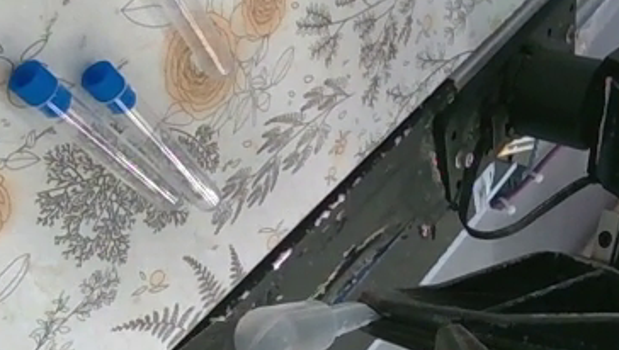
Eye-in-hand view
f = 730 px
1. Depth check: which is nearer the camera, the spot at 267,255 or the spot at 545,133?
spot at 267,255
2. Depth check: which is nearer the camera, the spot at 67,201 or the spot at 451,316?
spot at 451,316
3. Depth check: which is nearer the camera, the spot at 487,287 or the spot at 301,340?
spot at 301,340
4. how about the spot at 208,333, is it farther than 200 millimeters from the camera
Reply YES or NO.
NO
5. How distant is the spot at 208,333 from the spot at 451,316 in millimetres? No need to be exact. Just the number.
98
